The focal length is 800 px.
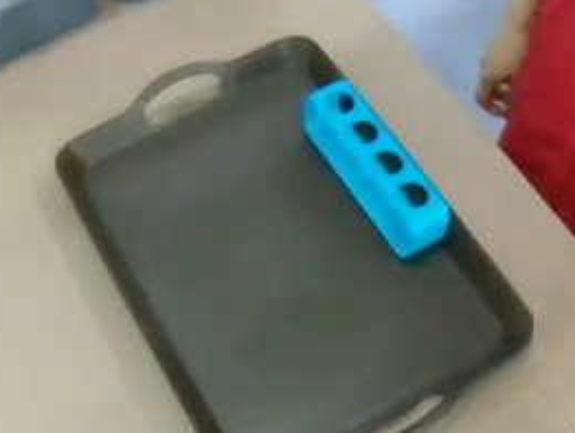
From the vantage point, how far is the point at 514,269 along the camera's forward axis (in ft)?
2.27

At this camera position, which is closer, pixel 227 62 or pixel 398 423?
pixel 398 423

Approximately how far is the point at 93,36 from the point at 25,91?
0.10 metres

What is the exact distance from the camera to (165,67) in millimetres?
821

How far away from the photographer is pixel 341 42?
0.83 meters

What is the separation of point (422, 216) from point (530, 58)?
0.26 m

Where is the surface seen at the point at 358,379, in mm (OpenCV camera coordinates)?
(59, 132, 642)

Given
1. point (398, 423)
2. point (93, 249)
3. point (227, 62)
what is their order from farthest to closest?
point (227, 62)
point (93, 249)
point (398, 423)

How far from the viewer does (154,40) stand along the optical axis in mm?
841

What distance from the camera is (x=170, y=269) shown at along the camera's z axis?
698 millimetres

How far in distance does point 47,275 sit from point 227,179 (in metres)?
0.19

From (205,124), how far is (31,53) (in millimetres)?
230

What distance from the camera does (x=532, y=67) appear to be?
79.1 cm

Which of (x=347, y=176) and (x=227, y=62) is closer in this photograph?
(x=347, y=176)

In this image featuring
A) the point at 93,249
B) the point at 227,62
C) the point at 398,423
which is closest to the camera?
the point at 398,423

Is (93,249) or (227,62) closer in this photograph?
(93,249)

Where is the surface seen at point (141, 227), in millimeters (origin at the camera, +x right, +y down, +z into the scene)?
(-133, 9, 720)

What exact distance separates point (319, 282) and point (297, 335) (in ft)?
0.17

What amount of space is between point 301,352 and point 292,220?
0.412ft

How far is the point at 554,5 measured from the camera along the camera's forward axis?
72.4cm

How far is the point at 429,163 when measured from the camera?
74.9 cm

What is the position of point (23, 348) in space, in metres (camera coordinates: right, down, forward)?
(-0.233, 0.114, 0.670)

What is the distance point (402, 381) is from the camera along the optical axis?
0.64 metres
